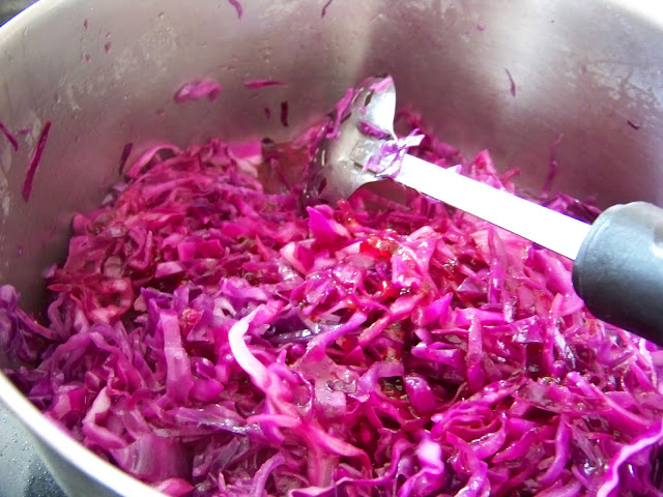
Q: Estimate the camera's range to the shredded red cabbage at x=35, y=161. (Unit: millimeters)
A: 413
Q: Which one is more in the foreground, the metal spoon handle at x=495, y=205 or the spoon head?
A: metal spoon handle
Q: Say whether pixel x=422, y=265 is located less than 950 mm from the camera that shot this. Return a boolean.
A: true
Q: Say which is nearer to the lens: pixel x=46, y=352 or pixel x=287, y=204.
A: pixel x=46, y=352
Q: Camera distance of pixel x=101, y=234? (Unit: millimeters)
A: 441
